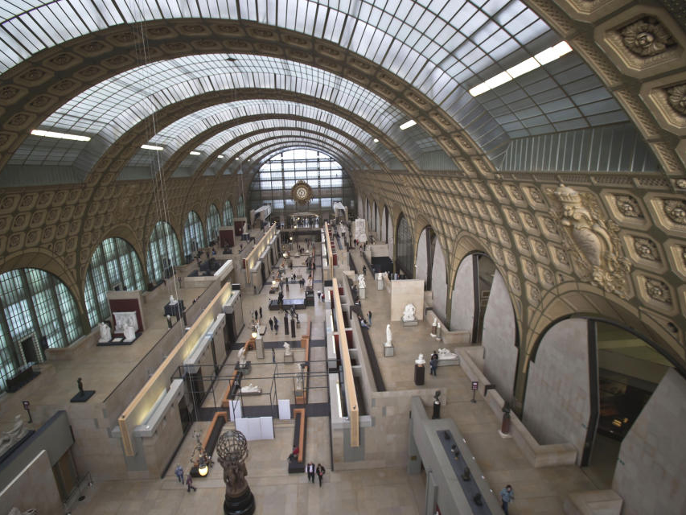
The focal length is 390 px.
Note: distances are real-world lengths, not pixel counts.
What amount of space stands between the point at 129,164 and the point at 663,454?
3256 cm

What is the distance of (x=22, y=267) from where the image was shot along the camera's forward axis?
792 inches

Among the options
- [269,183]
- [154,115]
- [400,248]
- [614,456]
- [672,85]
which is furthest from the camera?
[269,183]

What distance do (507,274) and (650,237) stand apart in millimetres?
8113

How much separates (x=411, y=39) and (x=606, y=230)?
323 inches

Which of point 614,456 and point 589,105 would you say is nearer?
point 589,105

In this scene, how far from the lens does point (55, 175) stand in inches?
827

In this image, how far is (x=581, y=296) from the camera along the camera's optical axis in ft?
38.8

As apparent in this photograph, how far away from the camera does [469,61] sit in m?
11.5

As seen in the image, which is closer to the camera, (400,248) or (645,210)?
(645,210)

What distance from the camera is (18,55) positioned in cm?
1283

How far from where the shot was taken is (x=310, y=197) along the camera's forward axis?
62.6m

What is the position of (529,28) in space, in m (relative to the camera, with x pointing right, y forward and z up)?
(4.04, 8.57, 4.96)

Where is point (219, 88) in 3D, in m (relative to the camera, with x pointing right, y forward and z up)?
(-7.72, 24.19, 10.49)

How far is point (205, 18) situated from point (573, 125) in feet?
41.7

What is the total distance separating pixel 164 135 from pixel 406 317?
73.3ft

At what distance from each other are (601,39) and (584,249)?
5.36 m

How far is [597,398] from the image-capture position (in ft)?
40.8

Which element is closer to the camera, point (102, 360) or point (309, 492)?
point (309, 492)

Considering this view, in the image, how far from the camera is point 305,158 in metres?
72.1

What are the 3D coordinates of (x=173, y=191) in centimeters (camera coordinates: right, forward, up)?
(-1672, 3817, 645)

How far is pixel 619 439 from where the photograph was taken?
15287mm

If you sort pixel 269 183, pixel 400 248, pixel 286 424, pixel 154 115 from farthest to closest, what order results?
pixel 269 183 → pixel 400 248 → pixel 154 115 → pixel 286 424
